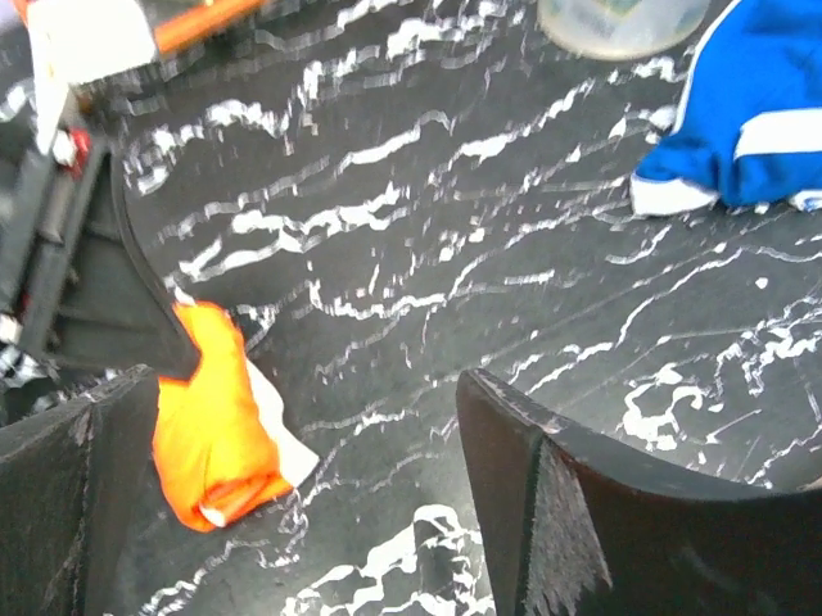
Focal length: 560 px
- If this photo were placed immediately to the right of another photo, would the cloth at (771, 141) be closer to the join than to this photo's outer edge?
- no
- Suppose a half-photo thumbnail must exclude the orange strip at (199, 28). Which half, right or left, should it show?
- right
